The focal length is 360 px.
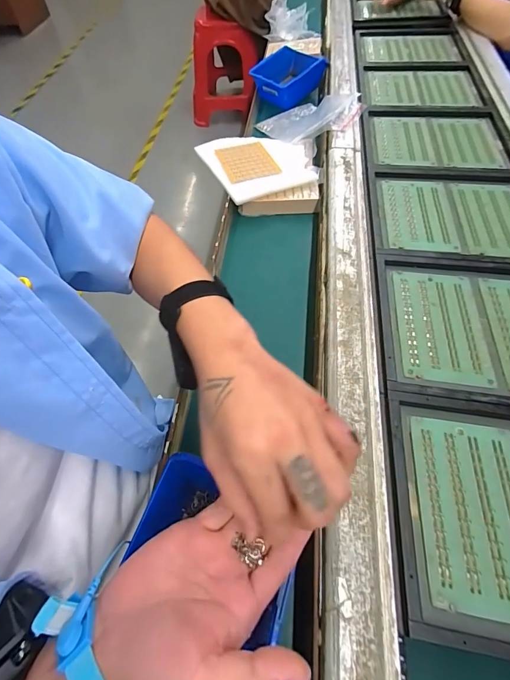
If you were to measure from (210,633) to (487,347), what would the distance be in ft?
1.176

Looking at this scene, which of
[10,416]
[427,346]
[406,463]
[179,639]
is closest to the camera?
[10,416]

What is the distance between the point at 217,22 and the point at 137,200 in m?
1.714

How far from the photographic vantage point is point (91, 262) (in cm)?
27.5

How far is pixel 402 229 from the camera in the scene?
0.490 m

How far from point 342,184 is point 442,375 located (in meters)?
0.297

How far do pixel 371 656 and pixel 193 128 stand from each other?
89.67 inches

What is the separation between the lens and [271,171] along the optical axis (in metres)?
0.569

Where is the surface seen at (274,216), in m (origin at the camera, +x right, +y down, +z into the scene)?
(0.027, -0.207, 0.578)

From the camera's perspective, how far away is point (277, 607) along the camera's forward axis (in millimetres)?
292

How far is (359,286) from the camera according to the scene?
0.432m

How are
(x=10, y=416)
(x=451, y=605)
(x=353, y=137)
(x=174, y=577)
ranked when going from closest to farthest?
1. (x=10, y=416)
2. (x=174, y=577)
3. (x=451, y=605)
4. (x=353, y=137)

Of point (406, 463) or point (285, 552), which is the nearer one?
point (285, 552)

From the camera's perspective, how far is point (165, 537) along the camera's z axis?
0.285 metres

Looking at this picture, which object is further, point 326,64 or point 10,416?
point 326,64

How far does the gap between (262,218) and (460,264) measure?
0.936 feet

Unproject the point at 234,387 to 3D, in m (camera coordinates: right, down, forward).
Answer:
(-0.017, 0.030, 0.255)

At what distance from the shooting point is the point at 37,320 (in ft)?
0.651

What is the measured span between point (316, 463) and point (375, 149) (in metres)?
0.541

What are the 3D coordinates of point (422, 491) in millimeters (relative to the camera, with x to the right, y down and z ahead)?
(136, 122, 338)

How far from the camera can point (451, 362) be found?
39.9 centimetres

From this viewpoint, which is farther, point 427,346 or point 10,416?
point 427,346

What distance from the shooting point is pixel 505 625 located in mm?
301
